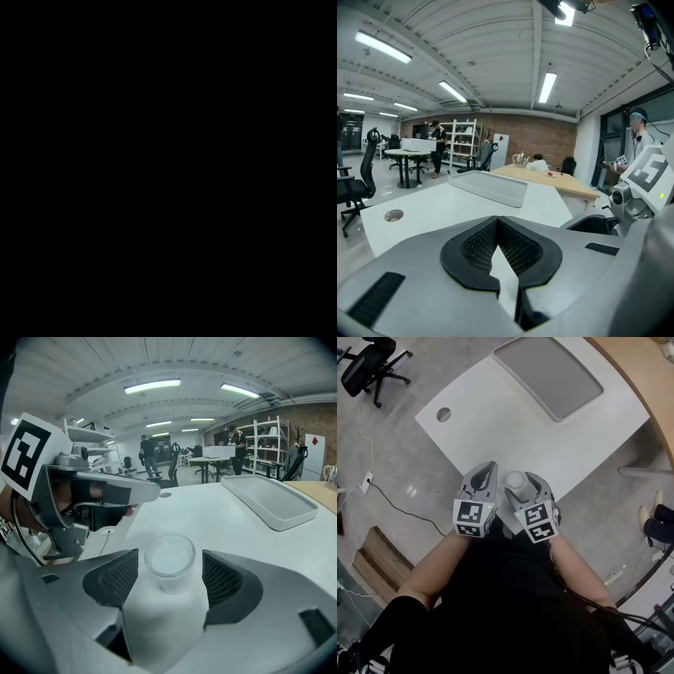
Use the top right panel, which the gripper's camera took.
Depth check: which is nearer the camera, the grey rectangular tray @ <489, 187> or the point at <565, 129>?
grey rectangular tray @ <489, 187>

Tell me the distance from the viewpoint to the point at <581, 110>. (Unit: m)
2.818

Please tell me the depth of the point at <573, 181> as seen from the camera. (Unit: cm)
107.3

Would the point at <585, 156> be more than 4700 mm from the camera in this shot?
no

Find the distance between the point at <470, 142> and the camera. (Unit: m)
3.977

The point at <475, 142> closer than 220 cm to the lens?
no

